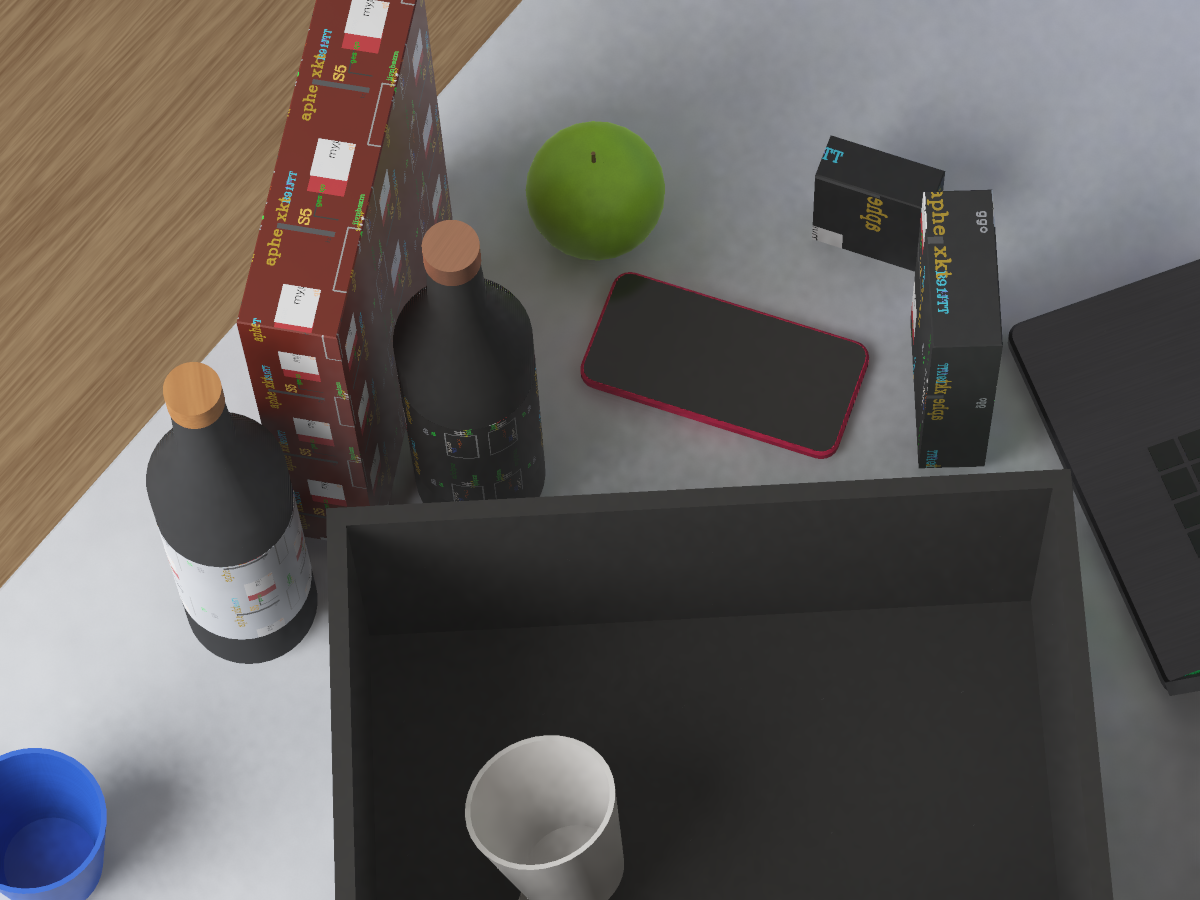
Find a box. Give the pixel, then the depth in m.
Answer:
[345, 251], 2.174 m

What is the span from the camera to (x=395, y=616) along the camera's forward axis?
7.780 ft

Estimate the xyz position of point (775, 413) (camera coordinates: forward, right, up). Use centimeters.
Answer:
(244.0, 10.2, 2.1)

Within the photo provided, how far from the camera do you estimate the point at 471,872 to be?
234.0 centimetres

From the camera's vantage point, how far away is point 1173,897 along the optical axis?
232.7 cm

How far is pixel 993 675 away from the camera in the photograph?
2.378 meters

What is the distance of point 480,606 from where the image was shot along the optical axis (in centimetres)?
236.3

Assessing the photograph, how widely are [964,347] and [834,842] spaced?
290 millimetres

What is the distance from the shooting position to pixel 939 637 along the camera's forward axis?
238.8cm

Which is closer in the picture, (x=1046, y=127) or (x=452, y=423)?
(x=452, y=423)

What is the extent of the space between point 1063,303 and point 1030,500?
247mm

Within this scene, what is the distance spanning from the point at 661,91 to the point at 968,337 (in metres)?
0.341

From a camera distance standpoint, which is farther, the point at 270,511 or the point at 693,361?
the point at 693,361

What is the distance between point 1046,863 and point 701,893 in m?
0.193

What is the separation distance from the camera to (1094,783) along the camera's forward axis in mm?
2176

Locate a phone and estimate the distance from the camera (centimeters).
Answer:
(725, 365), 245.3 centimeters

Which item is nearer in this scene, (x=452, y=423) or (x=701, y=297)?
(x=452, y=423)

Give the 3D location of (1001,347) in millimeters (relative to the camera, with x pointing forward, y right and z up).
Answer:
(2279, 219, 56)

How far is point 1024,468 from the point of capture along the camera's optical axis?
7.977ft
